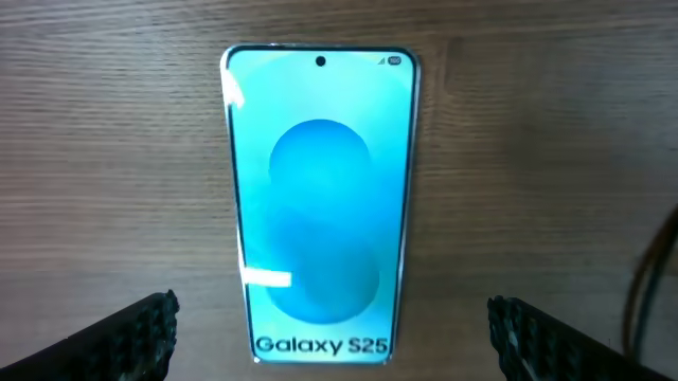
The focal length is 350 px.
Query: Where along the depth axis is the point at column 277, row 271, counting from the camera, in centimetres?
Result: It's roughly 15.0 cm from the lens.
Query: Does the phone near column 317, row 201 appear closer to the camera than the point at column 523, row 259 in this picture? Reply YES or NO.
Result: YES.
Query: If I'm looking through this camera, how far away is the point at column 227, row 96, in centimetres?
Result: It's 12.4 cm away.
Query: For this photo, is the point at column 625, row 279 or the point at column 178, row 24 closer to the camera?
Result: Pretty sure it's the point at column 178, row 24.
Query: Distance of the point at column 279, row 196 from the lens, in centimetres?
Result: Approximately 13.7 cm.
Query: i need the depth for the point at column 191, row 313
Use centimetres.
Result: About 16.6 cm.
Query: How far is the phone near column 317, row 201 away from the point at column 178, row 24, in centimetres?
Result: Roughly 8.2 cm.
